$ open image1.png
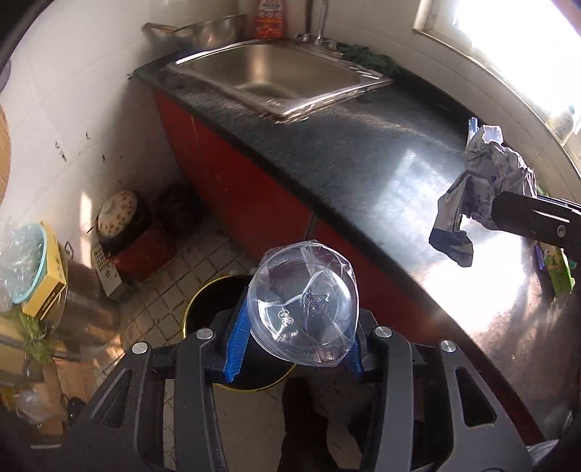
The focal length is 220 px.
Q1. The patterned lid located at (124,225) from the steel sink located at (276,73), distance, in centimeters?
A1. 76.3 cm

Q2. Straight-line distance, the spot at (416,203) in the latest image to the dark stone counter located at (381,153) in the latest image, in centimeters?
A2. 8.5 cm

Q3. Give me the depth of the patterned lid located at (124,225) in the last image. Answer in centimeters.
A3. 66.5 cm

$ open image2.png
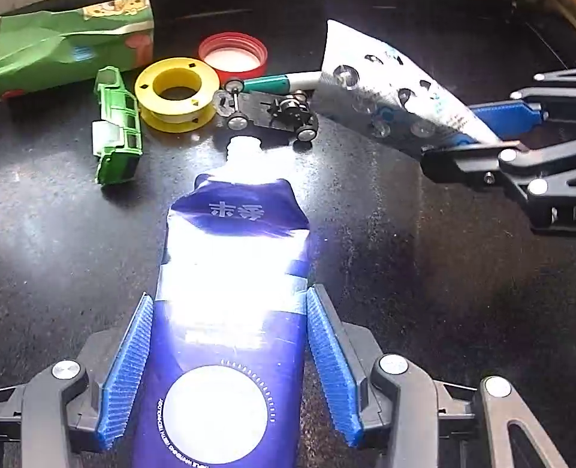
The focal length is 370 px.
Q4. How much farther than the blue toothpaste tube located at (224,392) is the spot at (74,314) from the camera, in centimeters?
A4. 6.1 cm

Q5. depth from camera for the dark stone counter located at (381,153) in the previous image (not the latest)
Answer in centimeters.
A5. 26.8 cm

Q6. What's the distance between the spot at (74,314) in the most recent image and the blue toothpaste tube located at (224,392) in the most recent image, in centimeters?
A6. 10.9 cm

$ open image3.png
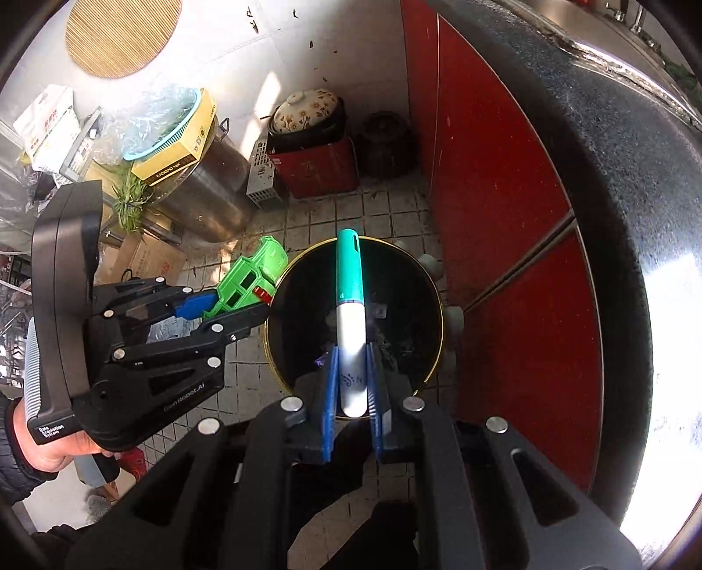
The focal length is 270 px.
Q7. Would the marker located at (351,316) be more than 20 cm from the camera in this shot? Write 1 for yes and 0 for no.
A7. 0

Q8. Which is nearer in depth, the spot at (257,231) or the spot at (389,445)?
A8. the spot at (389,445)

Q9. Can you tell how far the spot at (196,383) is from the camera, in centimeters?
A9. 10.3 cm

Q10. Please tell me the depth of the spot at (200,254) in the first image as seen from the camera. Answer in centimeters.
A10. 98.6 cm

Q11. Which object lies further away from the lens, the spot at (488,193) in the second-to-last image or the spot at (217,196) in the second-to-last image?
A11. the spot at (488,193) in the second-to-last image

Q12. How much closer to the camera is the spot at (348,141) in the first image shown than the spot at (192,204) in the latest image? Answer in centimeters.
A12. 49.2 cm

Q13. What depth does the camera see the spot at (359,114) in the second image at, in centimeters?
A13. 15.5 cm

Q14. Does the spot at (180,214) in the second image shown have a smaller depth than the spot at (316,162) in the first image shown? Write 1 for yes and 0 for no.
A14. 1

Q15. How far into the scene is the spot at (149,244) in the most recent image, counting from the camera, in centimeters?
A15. 85.8 cm

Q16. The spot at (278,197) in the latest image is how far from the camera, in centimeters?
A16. 92.3 cm

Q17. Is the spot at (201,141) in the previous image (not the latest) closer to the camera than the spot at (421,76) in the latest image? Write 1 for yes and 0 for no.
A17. 1

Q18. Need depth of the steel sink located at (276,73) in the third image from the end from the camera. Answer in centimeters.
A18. 58.5 cm

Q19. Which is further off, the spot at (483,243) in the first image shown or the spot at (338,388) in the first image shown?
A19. the spot at (338,388) in the first image shown

